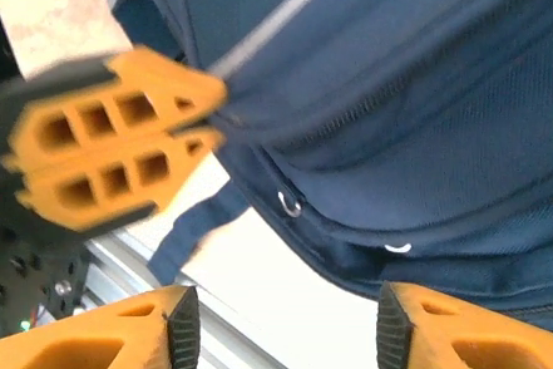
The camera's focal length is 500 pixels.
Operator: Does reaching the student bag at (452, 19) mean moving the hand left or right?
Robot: right
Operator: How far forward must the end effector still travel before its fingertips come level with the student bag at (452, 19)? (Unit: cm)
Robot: 6.1 cm
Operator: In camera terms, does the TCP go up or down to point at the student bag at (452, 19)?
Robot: up
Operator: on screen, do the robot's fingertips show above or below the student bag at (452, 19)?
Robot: below
